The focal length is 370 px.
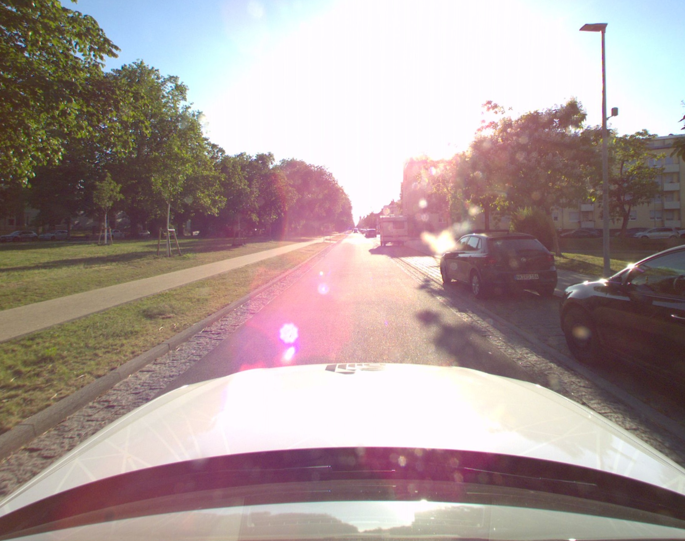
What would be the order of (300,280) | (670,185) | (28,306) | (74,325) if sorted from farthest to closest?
(670,185), (300,280), (28,306), (74,325)

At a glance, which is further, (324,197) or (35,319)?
(324,197)

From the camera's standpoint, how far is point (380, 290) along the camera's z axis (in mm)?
9393

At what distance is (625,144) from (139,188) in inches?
1973

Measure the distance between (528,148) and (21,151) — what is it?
1593 cm

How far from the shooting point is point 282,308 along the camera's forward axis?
7521 millimetres

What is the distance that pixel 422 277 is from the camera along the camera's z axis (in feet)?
39.2

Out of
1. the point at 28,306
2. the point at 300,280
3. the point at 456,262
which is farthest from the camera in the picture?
the point at 300,280

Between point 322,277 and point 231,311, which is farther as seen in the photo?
point 322,277

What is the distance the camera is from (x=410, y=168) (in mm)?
66892

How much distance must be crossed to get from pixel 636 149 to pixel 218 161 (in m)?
60.7

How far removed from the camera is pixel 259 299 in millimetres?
8768

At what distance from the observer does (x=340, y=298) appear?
8.25m

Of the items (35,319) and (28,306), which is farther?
(28,306)

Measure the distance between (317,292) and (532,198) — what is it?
11.4 meters

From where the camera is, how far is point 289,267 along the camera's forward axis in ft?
50.7

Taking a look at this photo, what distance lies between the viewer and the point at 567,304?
4.59 metres

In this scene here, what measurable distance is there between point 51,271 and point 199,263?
195 inches

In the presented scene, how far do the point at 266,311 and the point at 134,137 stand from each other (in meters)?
5.73

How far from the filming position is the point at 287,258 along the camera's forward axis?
64.9 feet

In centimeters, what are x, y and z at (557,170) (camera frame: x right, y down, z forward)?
(721, -332, 1192)

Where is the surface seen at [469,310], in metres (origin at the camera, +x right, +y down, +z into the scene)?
(2.45, 0.73, 7.18)

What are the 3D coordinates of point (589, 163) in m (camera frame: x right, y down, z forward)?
(8.85, -3.78, 12.64)
